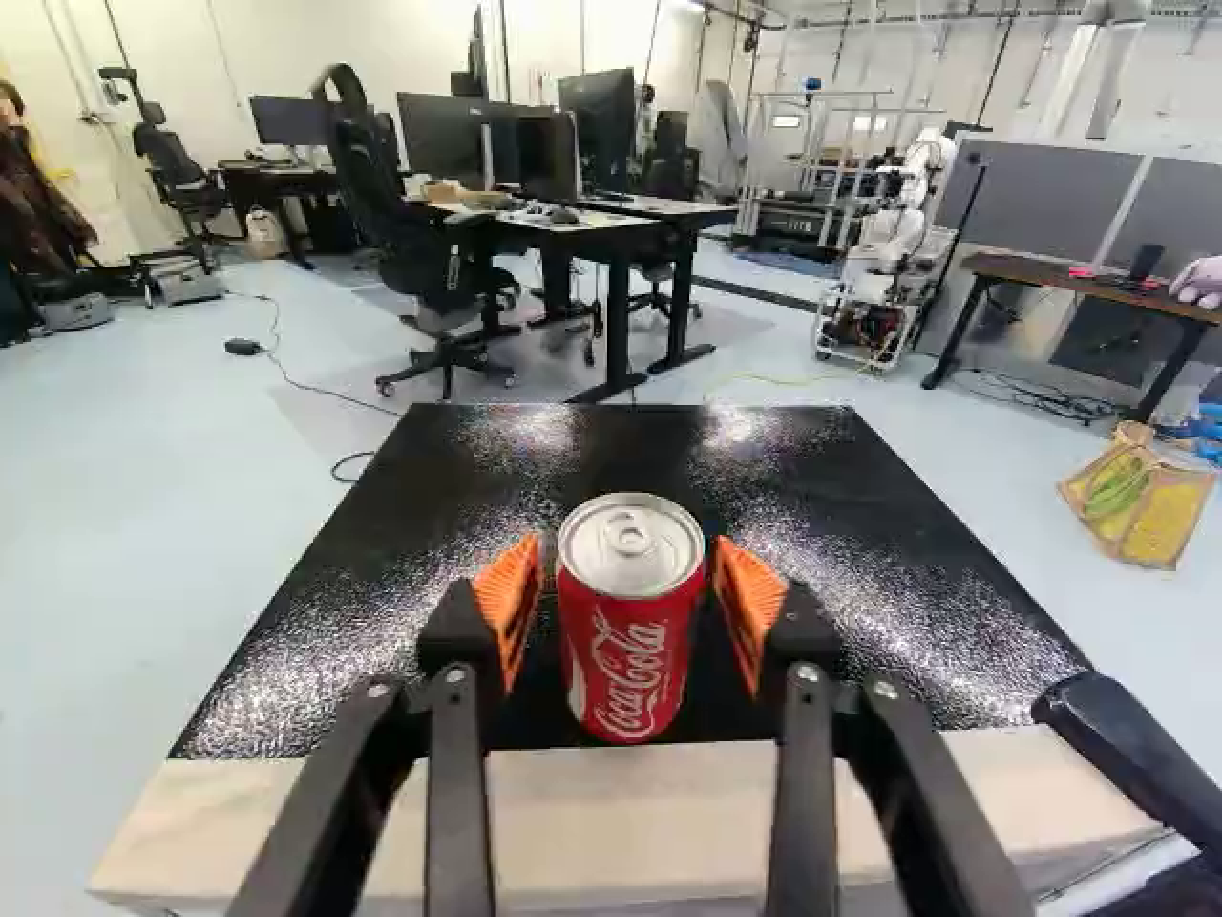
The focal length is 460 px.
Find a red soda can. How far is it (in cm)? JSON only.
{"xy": [634, 660], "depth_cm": 16.5}
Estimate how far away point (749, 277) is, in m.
4.557
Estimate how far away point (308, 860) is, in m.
0.081
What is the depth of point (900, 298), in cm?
257.2
